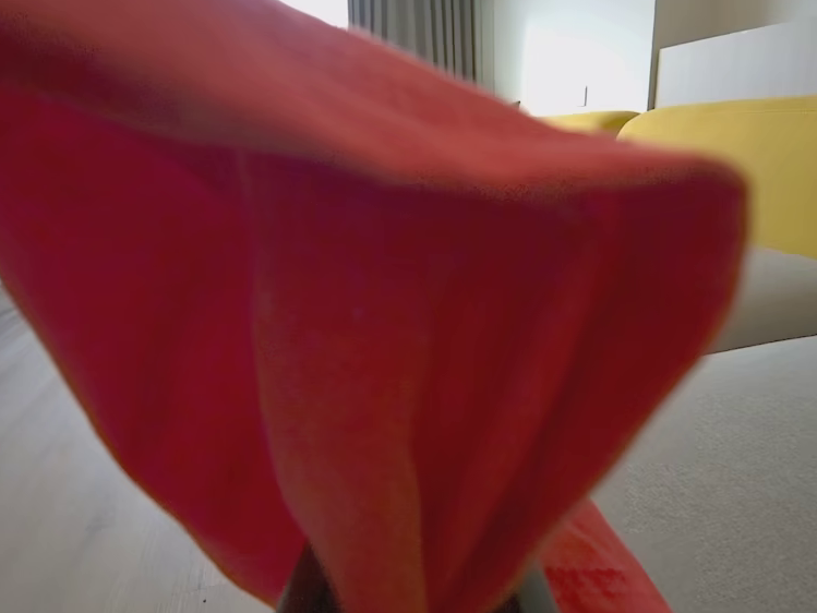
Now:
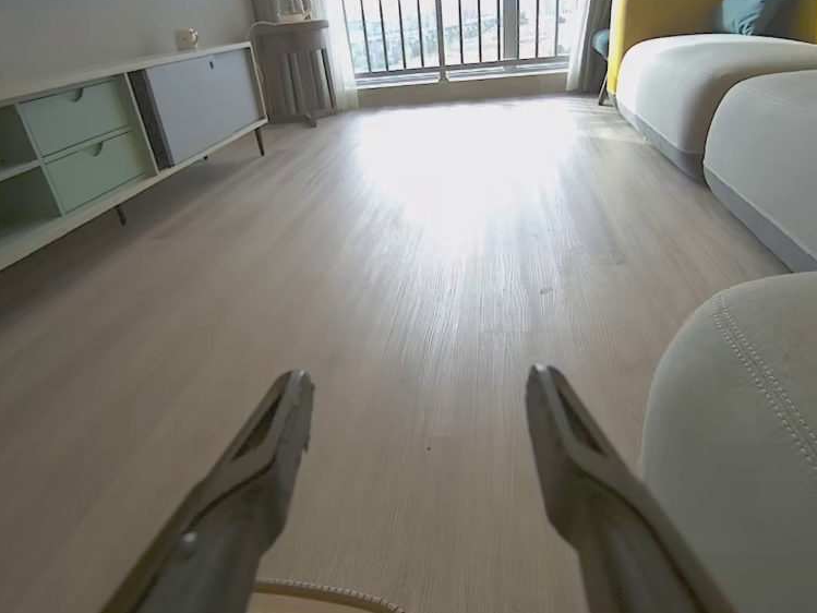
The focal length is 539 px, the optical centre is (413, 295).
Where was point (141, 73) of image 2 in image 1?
out of view
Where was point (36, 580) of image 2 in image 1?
out of view
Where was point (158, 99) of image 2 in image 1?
out of view
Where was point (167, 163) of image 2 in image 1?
out of view
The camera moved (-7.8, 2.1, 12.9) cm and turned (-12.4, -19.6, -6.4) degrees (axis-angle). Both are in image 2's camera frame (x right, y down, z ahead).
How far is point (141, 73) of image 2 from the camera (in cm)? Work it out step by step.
Same point in image 1: out of view, so can't triangulate
Depth ≈ 171.5 cm
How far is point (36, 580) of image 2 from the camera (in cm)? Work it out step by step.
Same point in image 1: out of view, so can't triangulate
Depth ≈ 66.9 cm
